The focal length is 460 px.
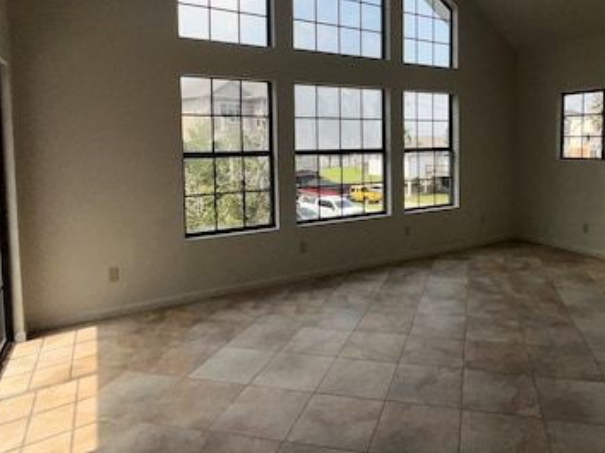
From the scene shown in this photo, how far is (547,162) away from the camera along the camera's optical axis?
19.1 feet

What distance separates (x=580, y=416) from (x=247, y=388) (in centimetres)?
194

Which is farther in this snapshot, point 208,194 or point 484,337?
point 208,194

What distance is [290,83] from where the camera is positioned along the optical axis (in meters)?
4.77

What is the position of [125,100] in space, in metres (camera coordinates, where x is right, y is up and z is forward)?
(-1.47, 1.11, 4.20)

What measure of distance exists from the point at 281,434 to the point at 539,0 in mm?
5255

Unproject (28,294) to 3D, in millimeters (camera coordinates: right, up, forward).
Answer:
(-2114, -486, 4282)

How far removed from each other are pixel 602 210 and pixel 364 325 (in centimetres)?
361

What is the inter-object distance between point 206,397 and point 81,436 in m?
0.62

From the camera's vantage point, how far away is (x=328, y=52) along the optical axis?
4933 millimetres

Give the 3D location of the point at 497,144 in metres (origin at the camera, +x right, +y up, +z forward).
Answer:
(2.83, 1.17, 6.17)

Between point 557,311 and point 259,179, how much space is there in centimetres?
313

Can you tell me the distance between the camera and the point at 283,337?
3.81 m

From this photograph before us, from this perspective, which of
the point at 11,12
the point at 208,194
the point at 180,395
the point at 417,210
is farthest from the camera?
the point at 417,210

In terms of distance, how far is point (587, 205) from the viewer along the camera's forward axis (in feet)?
17.7

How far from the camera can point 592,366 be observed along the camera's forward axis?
2.93 meters

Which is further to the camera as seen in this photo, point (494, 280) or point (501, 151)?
point (501, 151)

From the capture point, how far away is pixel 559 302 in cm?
403

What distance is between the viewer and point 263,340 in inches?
149

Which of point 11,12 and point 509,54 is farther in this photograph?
point 509,54

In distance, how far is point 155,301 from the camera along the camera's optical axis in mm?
4626

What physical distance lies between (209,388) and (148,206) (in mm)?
1940

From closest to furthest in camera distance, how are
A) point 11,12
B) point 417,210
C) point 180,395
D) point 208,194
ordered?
point 180,395 < point 11,12 < point 208,194 < point 417,210
